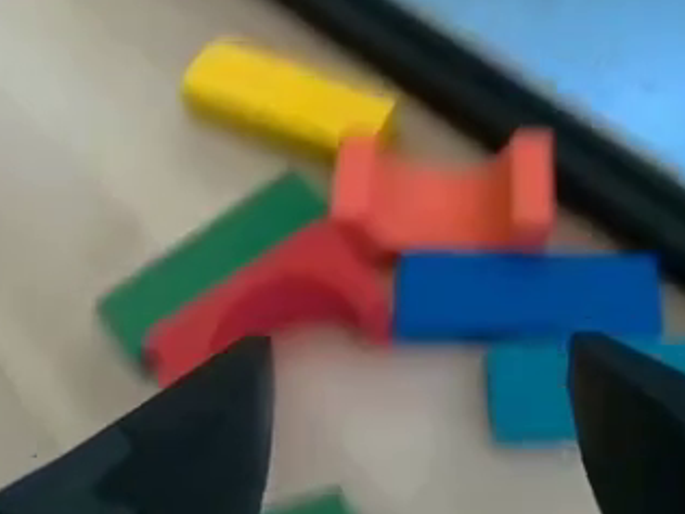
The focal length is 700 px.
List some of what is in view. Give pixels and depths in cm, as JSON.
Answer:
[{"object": "orange arch", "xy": [447, 194], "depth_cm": 21.4}, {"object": "blue bar", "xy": [525, 291], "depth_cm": 19.7}, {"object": "yellow bar", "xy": [287, 96], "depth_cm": 24.1}]

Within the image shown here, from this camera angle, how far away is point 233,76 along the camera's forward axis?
0.25 metres

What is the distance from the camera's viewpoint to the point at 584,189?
0.702 ft

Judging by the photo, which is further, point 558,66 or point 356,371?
point 558,66

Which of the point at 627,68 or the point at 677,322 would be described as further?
the point at 627,68

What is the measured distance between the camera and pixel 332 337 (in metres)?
0.21

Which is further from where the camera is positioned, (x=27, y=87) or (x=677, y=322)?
(x=27, y=87)

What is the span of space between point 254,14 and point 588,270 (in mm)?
171

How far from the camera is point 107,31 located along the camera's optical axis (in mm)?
294

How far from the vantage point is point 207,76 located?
0.25m

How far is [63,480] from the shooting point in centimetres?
6.3

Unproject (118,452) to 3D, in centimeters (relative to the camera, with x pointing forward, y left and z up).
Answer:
(6.8, 2.2, -1.9)

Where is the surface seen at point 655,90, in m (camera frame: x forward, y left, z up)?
(1.292, -0.578, 0.308)

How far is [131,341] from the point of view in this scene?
206mm

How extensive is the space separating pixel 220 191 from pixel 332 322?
0.230 feet

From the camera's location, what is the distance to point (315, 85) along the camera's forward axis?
0.794 ft

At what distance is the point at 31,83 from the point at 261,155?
108mm

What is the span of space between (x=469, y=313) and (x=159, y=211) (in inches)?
4.50
